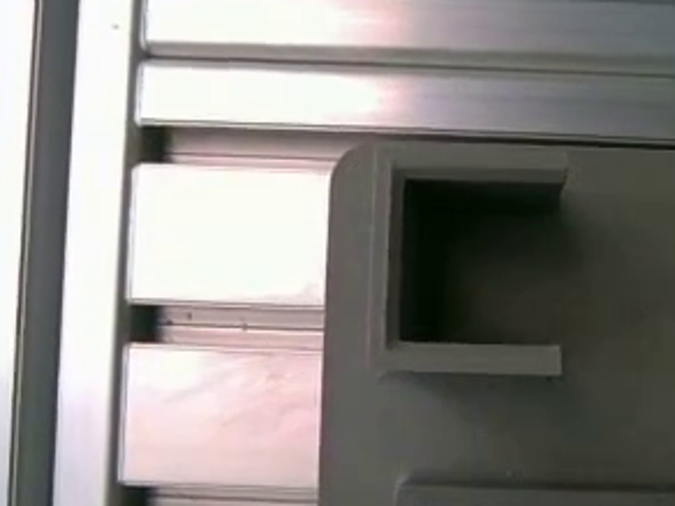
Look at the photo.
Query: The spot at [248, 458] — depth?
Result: 0.205 m
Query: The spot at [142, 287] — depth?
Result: 0.212 m
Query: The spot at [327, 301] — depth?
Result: 0.199 m
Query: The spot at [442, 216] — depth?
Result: 0.194 m
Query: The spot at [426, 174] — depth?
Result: 0.161 m
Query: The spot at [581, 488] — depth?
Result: 0.185 m
